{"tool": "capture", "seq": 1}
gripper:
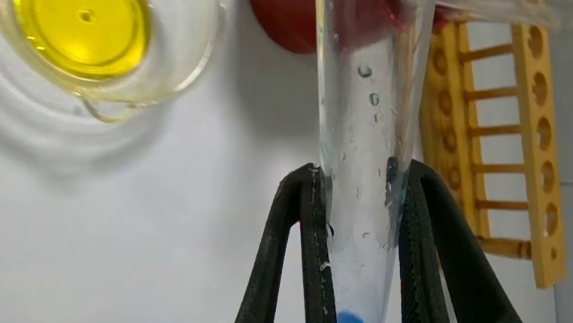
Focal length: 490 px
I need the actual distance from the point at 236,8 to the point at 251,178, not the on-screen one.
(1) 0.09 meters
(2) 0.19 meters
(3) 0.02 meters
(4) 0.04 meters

1

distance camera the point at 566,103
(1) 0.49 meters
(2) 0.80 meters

1

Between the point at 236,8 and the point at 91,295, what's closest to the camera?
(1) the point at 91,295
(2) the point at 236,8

1

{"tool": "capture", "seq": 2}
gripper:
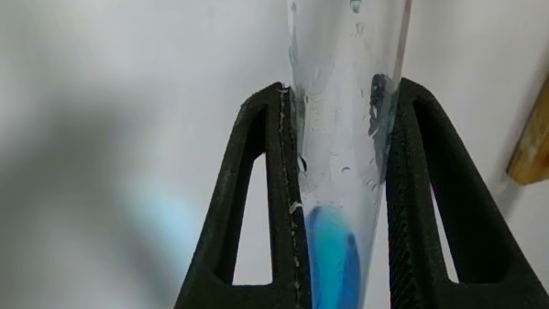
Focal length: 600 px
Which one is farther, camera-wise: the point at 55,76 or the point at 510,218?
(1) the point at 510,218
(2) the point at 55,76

1

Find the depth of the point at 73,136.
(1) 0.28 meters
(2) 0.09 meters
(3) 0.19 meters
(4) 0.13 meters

3

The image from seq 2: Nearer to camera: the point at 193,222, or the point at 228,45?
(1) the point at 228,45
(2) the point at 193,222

1

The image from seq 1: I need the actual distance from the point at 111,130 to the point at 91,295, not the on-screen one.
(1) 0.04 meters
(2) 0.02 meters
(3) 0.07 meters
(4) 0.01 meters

3

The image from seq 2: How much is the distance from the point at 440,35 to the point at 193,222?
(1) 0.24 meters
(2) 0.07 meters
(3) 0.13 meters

3

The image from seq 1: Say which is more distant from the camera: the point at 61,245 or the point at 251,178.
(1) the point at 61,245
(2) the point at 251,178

2

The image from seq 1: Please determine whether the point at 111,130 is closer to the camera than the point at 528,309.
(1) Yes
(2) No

1

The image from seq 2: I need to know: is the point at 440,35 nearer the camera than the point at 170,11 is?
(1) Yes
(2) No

2

